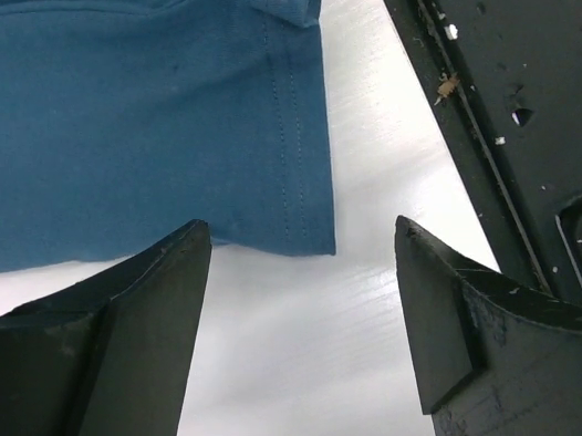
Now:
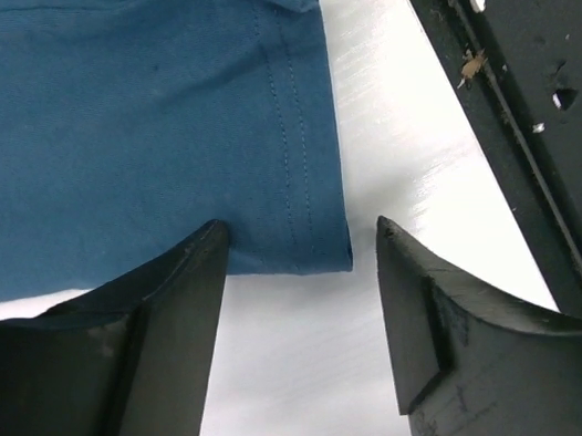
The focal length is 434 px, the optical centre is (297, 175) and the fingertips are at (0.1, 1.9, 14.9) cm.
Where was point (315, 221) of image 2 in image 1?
[307, 207]
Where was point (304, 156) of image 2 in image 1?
[299, 152]
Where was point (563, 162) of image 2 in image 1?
[521, 171]
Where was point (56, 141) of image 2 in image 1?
[80, 127]
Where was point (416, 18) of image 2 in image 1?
[400, 42]
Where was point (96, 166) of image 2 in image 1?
[114, 150]
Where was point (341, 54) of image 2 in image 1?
[335, 68]
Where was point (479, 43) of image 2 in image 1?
[453, 67]
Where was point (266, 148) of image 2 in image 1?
[265, 144]
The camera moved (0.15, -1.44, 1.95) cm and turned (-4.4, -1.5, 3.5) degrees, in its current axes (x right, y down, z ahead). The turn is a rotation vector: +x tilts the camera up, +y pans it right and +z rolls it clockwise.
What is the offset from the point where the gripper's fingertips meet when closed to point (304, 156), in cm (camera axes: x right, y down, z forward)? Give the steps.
Match in image 1: (299, 152)
Lens distortion: small
Without the rotation = (299, 152) rotated by (4.4, 1.5, -3.5) degrees = (308, 118)
Shift in y = 118 - 156 = -38 px
Pixels from centre = 118 - 175 = -57 px
Depth = (focal length · move down - pixels from centre · move ahead) / shift = (434 · (-1.44) - (-57) · 1.95) / (-38) = (-624.96 - (-111.15)) / (-38) = -513.81 / (-38) = 13.5 cm
Right of the camera = (x - centre x) · depth / focal length = (304 - 297) · 13.5 / 434 = 0.2 cm
Down from the camera = (y - centre y) · depth / focal length = (156 - 175) · 13.5 / 434 = -0.6 cm
Offset = (right, down, depth) - fingertips = (0.2, -0.6, 13.5) - (0.1, 1.9, 14.9) = (0.1, -2.5, -1.4) cm
Is that point where the fingertips would close? no
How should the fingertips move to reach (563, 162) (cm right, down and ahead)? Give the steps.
Match in image 1: (521, 171)
Lens distortion: small
Without the rotation = (521, 171) rotated by (4.4, 1.5, -3.5) degrees = (535, 123)
Shift in y = 123 - 162 = -39 px
Pixels from centre = 123 - 175 = -52 px
Depth = (focal length · move down - pixels from centre · move ahead) / shift = (434 · (-1.44) - (-52) · 1.95) / (-39) = (-624.96 - (-101.4)) / (-39) = -523.56 / (-39) = 13.4 cm
Right of the camera = (x - centre x) · depth / focal length = (563 - 297) · 13.4 / 434 = 8.2 cm
Down from the camera = (y - centre y) · depth / focal length = (162 - 175) · 13.4 / 434 = -0.4 cm
Offset = (right, down, depth) - fingertips = (8.2, -0.4, 13.4) - (0.1, 1.9, 14.9) = (8.1, -2.3, -1.5) cm
Is that point where the fingertips would close? no
